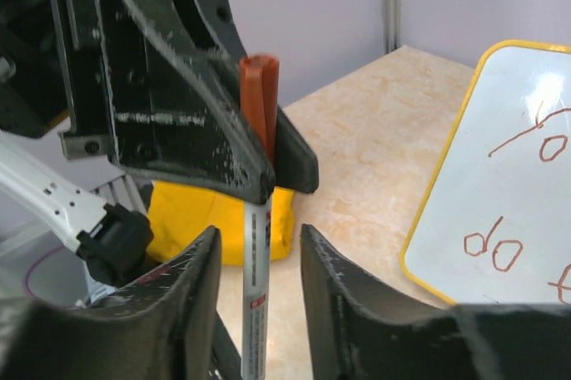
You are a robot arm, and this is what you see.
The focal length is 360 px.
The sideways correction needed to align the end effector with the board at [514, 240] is 24.7 cm to the right.
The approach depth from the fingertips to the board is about 10.4 cm.
